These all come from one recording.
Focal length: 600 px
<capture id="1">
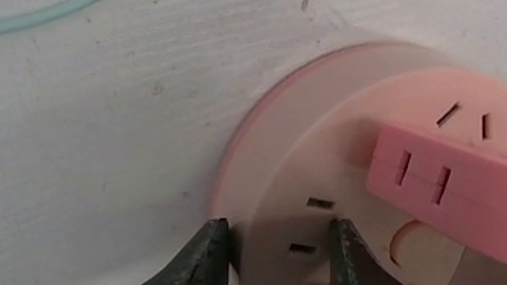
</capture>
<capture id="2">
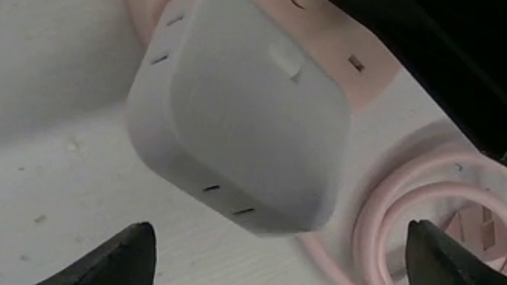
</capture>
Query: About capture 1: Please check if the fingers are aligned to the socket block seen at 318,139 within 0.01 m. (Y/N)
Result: N.
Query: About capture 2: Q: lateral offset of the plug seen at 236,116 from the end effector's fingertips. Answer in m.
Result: left: 0.011
